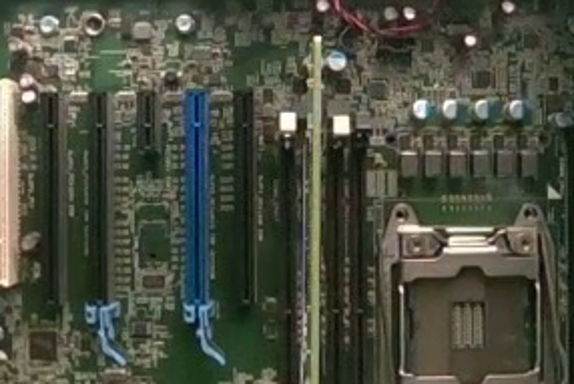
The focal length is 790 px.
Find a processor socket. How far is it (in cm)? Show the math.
Location: (468, 292)
Edges: (382, 323), (552, 323)
Apparent size = 552 - 382 = 170 px
Real size ~ 7.4 cm
Distance = focal length * real size / apparent size = 790 * 7.4 / 170 = 34.4 cm
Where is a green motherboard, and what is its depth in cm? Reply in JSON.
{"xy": [456, 125], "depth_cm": 34.3}
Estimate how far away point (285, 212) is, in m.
0.342
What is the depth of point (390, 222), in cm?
34.2
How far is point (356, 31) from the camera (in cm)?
34.3
